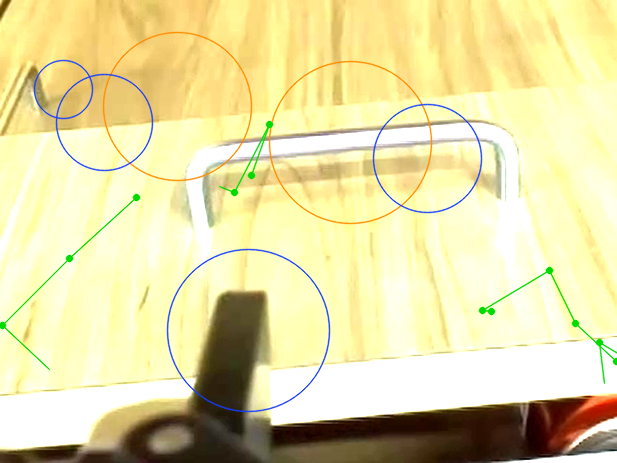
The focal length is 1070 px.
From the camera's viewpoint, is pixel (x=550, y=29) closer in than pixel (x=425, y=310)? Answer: no
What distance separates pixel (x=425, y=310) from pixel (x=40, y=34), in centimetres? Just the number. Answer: 43.7
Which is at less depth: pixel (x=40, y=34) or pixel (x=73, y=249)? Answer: pixel (x=73, y=249)
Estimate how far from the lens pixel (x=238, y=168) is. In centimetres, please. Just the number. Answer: 39.0
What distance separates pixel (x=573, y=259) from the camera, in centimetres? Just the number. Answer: 32.3
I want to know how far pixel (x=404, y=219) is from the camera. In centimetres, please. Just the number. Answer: 35.4
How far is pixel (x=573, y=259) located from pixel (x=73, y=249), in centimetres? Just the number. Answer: 16.4
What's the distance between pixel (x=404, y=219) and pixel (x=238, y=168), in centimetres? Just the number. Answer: 7.1
